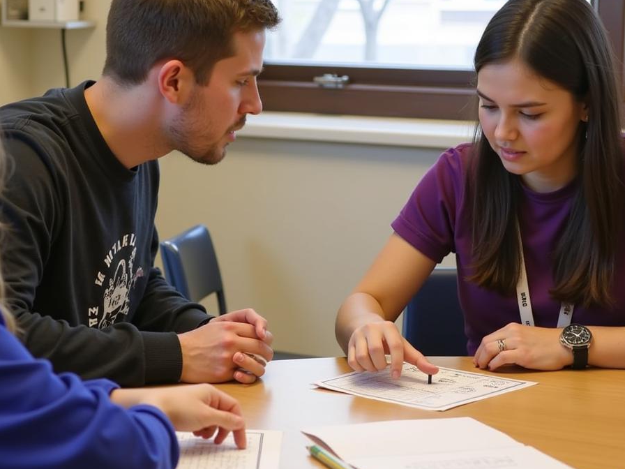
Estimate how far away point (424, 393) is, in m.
1.597
